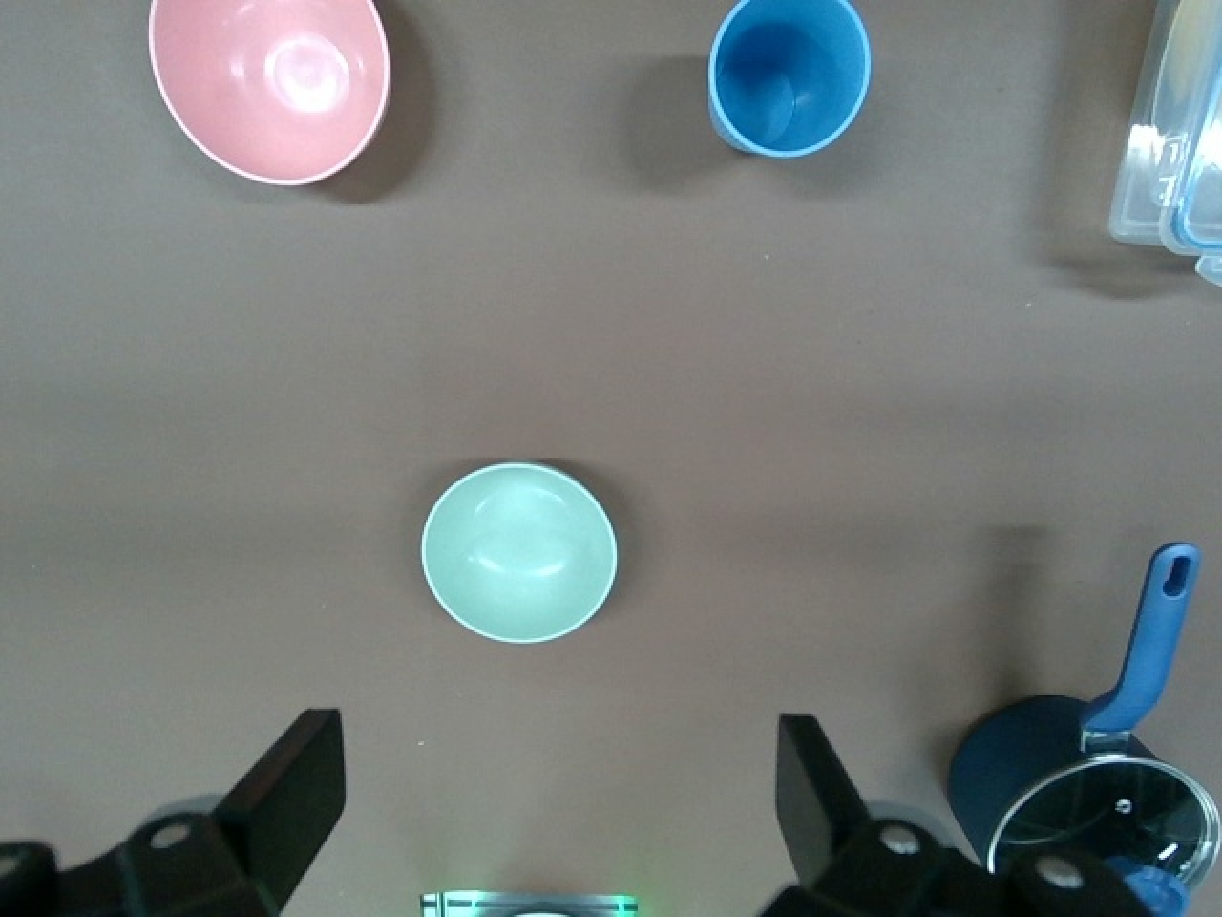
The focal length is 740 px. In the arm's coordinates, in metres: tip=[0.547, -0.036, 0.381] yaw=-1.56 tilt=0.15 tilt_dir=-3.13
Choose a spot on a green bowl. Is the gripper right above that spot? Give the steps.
Green bowl: pixel (520, 543)
Spot straight below the gripper: (595, 403)
Offset right in the image: about -0.058 m
Offset up in the image: about -0.107 m
Image right, in the arm's axes = (cos(yaw), sin(yaw)) = (cos(-1.56), sin(-1.56)) = (0.011, -1.000)
Image up, in the arm's axes = (-sin(yaw), cos(yaw)) = (1.000, 0.011)
Move = offset right * image right + offset up * image up = -0.058 * (0.011, -1.000) + (-0.107) * (1.000, 0.011) = (-0.108, 0.057) m
Goal = tip + move = (0.547, -0.036) + (-0.108, 0.057) = (0.439, 0.021) m
Distance to move = sqrt((-0.108)^2 + 0.057^2) = 0.122 m
Lined up (within 0.02 m)? 0.122 >= 0.02, so no
